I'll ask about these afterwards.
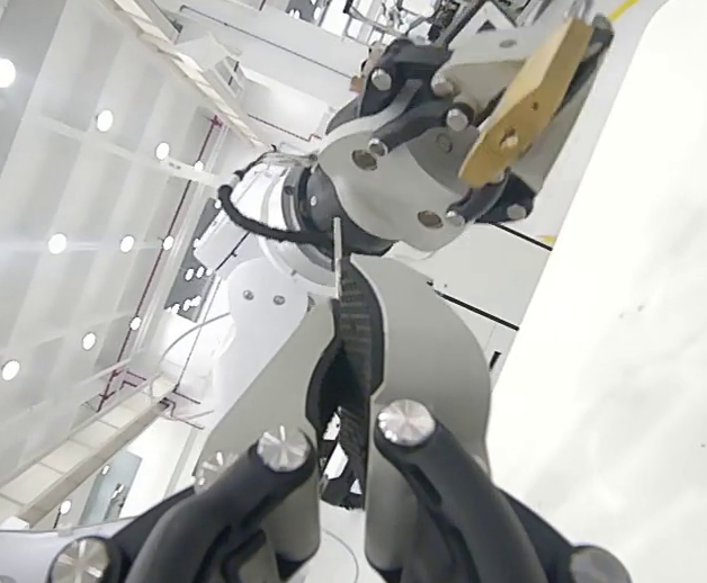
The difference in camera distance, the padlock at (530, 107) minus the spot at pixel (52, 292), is -4.91 meters.
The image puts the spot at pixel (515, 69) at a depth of 0.18 meters.
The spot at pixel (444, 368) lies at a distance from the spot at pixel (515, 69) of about 0.12 meters.
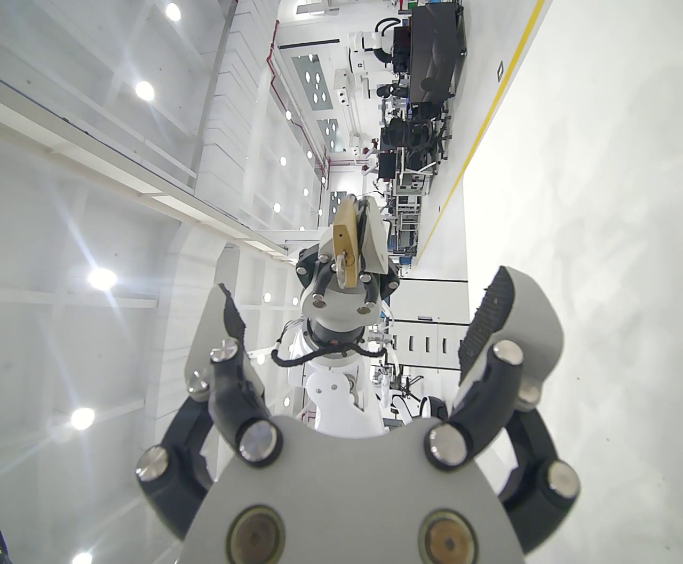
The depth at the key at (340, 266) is 0.16 meters.
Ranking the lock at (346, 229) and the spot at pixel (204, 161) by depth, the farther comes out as the spot at pixel (204, 161).
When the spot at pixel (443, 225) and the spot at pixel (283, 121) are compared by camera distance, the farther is the spot at pixel (283, 121).
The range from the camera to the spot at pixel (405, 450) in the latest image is 0.06 meters.
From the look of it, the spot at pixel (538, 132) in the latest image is 0.31 meters from the camera.
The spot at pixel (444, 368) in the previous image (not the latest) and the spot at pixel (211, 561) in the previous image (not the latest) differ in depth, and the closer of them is the spot at pixel (211, 561) in the previous image (not the latest).
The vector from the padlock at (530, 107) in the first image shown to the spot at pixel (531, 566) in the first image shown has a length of 0.13 meters.
